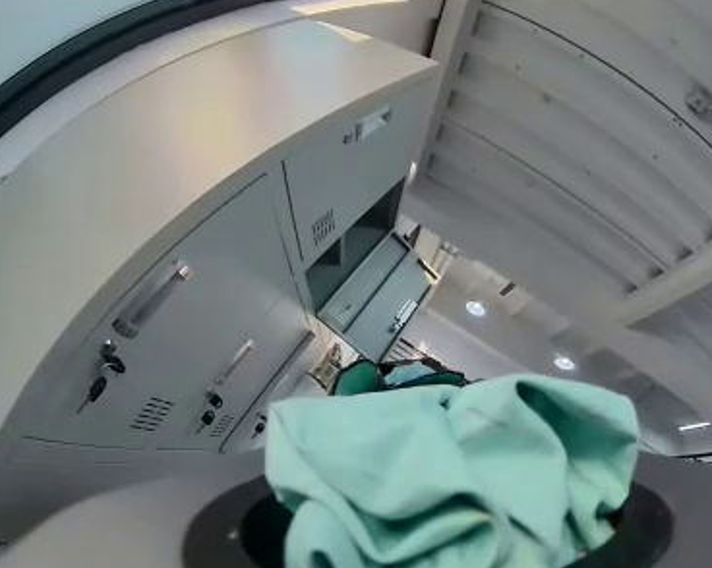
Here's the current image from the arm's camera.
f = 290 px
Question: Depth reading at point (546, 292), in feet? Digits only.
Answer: 5.7

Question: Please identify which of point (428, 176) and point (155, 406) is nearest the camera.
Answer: point (155, 406)

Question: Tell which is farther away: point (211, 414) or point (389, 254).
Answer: point (389, 254)

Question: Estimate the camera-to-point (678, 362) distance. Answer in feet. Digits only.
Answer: 4.3

